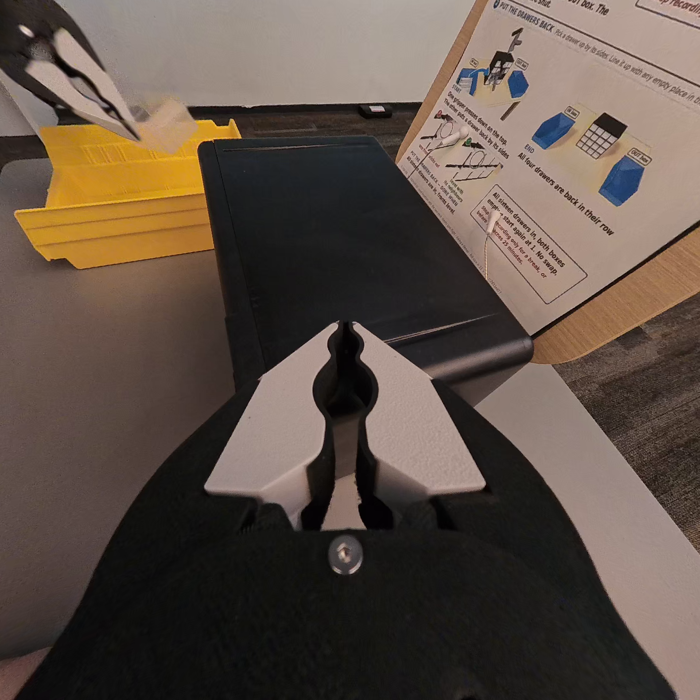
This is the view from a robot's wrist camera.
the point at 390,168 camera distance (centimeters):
25
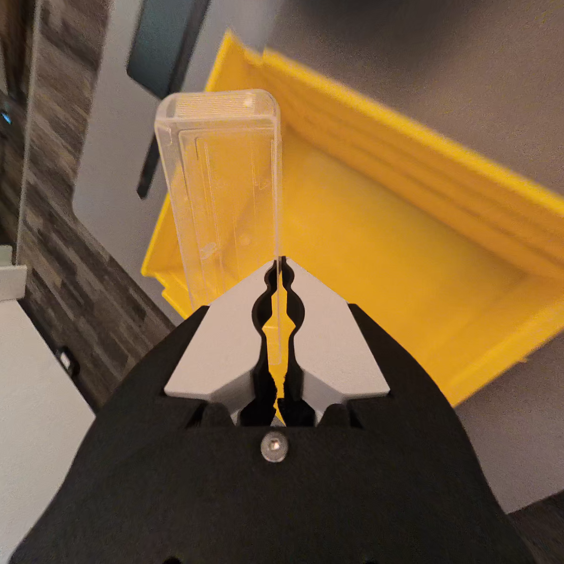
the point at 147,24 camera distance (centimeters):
32
